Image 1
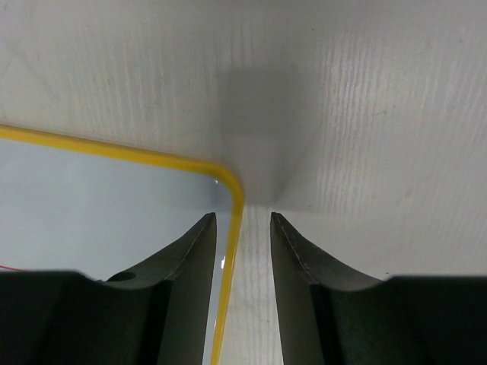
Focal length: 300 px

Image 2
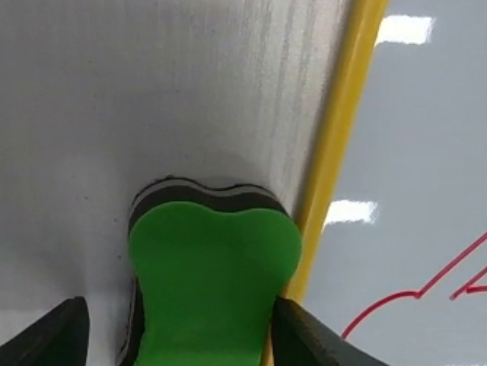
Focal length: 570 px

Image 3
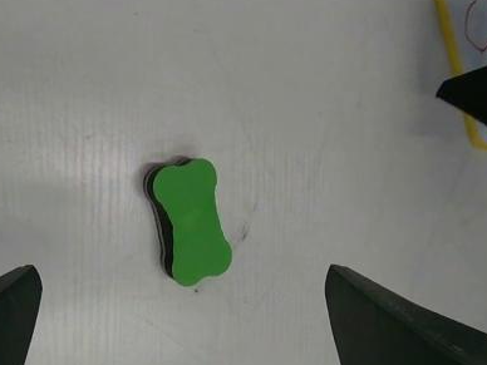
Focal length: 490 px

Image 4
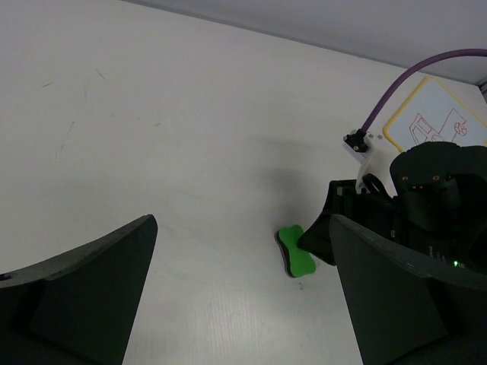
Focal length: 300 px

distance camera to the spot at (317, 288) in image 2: 16.8 cm
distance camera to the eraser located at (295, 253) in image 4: 41.9 cm
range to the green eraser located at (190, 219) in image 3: 29.0 cm
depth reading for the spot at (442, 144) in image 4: 23.3 cm
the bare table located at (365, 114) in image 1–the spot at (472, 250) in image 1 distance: 9.9 cm
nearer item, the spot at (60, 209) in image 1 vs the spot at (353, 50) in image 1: the spot at (353, 50) in image 1
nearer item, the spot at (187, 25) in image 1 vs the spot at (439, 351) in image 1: the spot at (439, 351) in image 1
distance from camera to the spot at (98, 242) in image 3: 27.5 cm
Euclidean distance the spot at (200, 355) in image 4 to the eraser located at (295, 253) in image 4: 17.7 cm
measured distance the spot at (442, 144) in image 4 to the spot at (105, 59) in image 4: 48.5 cm
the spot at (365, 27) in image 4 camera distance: 64.8 cm
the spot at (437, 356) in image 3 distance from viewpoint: 8.7 cm
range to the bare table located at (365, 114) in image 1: 13.2 cm
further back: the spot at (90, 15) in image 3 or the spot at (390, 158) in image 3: the spot at (390, 158) in image 3
